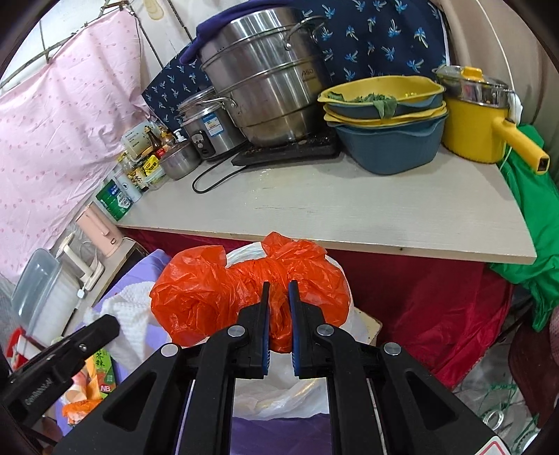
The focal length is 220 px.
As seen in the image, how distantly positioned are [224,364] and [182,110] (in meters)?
0.797

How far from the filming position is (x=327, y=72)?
38.6 centimetres

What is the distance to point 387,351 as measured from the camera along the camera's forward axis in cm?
6.3

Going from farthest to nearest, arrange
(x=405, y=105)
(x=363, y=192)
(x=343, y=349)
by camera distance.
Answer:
(x=363, y=192)
(x=405, y=105)
(x=343, y=349)

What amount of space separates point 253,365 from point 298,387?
15.6cm

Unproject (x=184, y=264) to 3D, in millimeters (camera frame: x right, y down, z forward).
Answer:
(-63, 19, 130)

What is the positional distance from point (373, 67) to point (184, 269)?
2.453ft

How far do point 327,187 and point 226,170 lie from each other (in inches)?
14.50

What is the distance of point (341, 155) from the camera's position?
0.433 meters

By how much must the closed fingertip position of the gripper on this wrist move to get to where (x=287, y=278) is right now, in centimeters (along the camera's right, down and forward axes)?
(0.3, -0.9, 0.8)

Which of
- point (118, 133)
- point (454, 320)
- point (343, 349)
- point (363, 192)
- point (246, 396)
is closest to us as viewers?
point (343, 349)

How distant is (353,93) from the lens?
1.218 feet

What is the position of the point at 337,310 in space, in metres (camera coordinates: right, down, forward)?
(0.036, 0.047, 0.128)

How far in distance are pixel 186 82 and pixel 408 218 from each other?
1.068m

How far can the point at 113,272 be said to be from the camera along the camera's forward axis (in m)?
0.638

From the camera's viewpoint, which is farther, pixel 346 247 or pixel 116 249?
pixel 116 249

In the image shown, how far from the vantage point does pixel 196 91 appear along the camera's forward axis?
0.802 m

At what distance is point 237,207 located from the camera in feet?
1.435

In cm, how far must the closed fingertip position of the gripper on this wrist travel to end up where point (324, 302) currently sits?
2.7

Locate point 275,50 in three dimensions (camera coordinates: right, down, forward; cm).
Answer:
(-1.0, -34.9, 30.0)

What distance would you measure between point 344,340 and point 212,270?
0.290 feet

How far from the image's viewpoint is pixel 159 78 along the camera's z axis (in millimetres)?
769

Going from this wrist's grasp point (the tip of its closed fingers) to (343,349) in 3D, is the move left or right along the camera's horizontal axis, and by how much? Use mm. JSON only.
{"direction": "right", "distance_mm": 21}

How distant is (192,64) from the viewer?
2.198ft

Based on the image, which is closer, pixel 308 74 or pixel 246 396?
pixel 246 396

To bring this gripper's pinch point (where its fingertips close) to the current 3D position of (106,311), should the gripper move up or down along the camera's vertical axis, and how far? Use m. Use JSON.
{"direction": "down", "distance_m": 0.021}

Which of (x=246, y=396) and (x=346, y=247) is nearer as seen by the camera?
(x=246, y=396)
